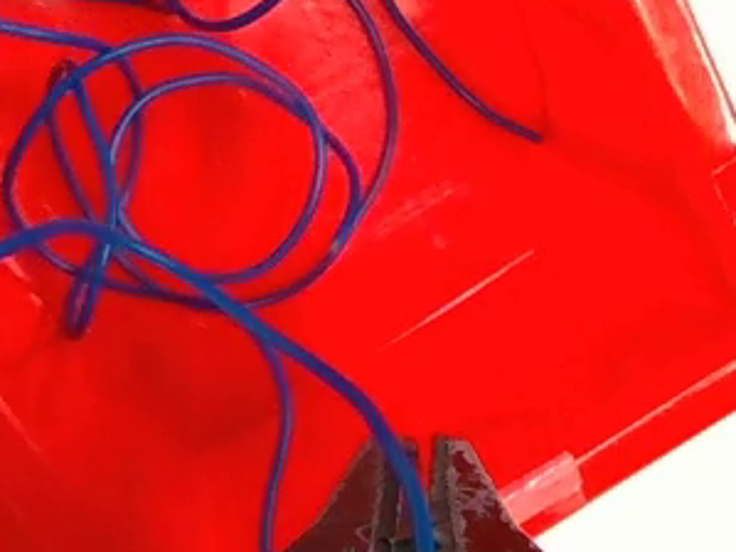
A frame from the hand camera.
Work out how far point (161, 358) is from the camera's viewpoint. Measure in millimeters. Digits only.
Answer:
226
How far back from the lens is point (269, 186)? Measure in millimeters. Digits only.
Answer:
223
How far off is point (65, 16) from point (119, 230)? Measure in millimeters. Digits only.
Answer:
41
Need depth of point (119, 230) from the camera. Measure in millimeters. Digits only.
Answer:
216
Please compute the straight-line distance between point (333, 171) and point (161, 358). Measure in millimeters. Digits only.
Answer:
53
